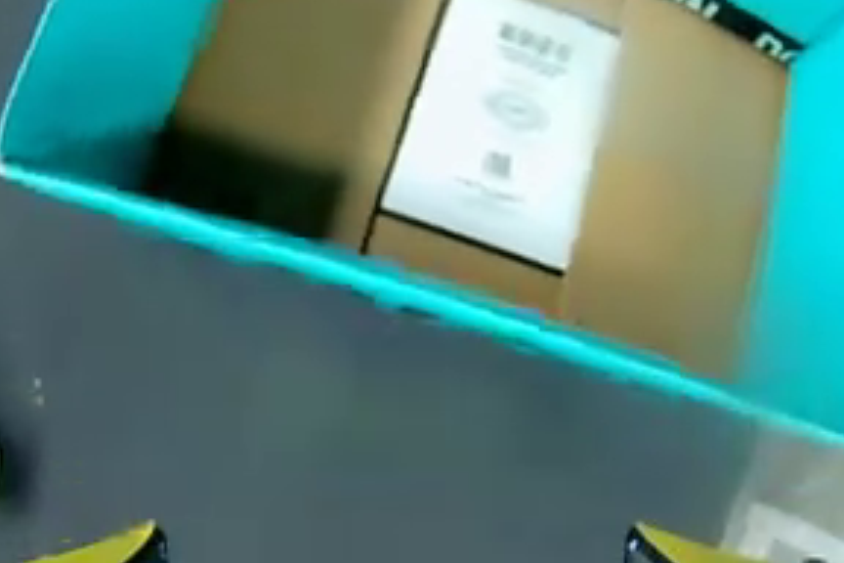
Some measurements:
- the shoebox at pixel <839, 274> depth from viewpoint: 28.1cm.
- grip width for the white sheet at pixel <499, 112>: 11.1cm.
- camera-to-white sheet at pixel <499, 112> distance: 35.3cm.
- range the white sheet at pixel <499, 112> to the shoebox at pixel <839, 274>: 22.0cm.
